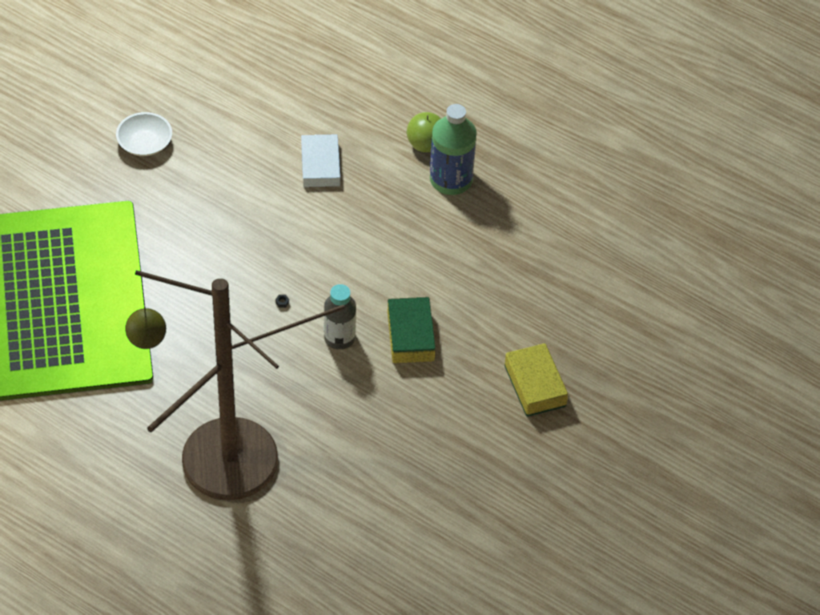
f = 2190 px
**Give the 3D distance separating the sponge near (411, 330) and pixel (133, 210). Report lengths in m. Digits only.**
0.50

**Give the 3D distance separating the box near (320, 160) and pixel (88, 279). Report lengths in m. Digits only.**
0.43

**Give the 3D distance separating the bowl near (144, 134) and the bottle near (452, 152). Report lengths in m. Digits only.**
0.52

